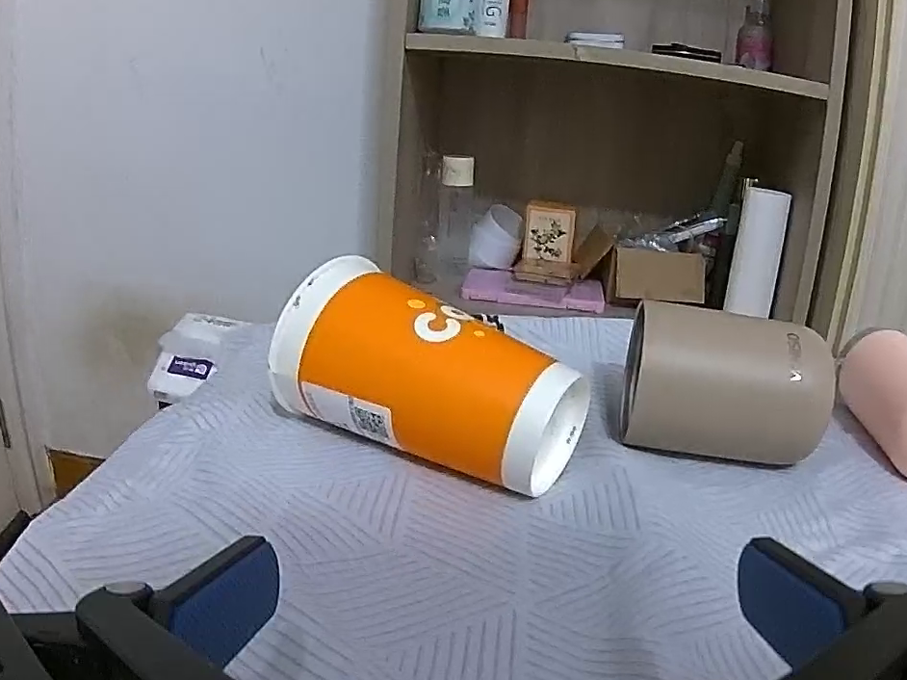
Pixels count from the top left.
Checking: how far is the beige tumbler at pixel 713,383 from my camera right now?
It's about 33.9 cm away.
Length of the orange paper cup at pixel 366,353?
I'd say 15.3 cm.
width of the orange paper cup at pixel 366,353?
Roughly 7.0 cm.
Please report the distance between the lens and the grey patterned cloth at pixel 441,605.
25.1 cm from the camera.
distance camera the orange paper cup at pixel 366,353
32.2 cm.
